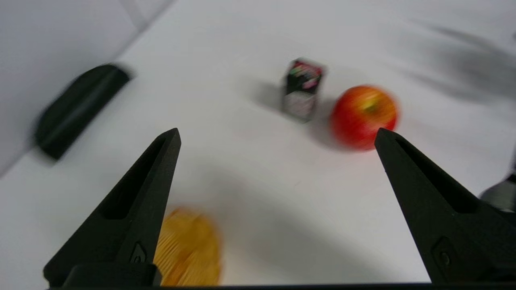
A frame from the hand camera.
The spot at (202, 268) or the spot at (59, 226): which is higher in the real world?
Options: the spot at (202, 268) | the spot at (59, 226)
the spot at (202, 268)
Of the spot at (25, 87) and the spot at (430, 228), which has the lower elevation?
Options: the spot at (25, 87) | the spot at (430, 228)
the spot at (25, 87)
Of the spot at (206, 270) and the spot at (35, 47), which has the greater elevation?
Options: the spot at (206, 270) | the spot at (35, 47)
the spot at (35, 47)
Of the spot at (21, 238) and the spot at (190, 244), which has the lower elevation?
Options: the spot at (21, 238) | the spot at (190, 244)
the spot at (21, 238)
